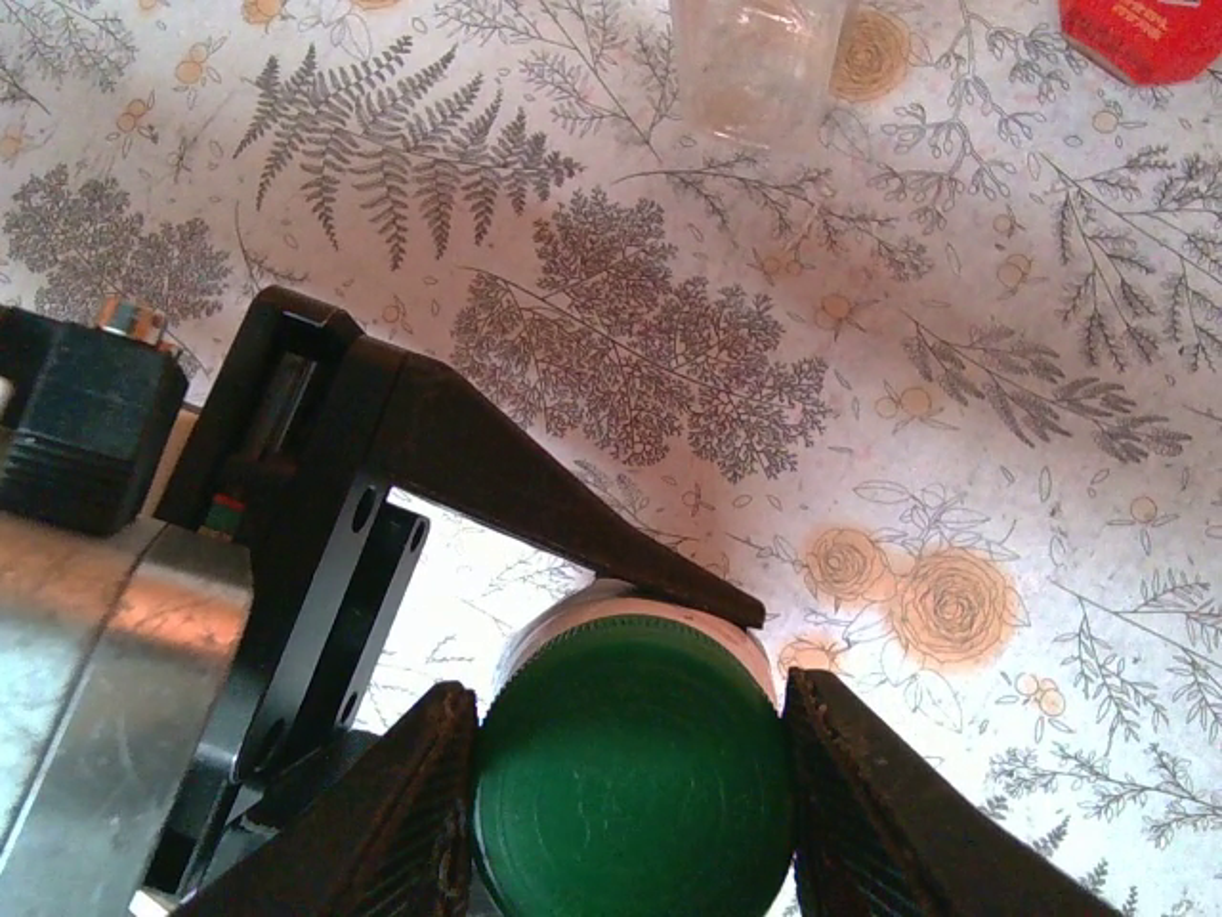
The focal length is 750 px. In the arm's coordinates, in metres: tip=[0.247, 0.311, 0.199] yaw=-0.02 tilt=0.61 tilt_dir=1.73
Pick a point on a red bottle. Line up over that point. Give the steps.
Red bottle: pixel (1146, 29)
Going straight down, the gripper lands at: (629, 714)
Gap right in the picture ≈ 0.166 m
Gap up in the picture ≈ 0.199 m
Picture right, in the arm's axes = (cos(yaw), sin(yaw)) = (cos(-0.02), sin(-0.02)) = (1.000, -0.020)
Picture up, in the arm's axes = (-sin(yaw), cos(yaw)) = (0.020, 1.000)
Move = gap right × picture right + gap up × picture up = 0.166 × (1.000, -0.020) + 0.199 × (0.020, 1.000) = (0.170, 0.196) m
New position = tip + move = (0.247, 0.311) + (0.170, 0.196) = (0.417, 0.507) m
Length of the move = √(0.170² + 0.196²) = 0.259 m
Lined up before moving (within 0.02 m)? 0.259 ≥ 0.02, so no
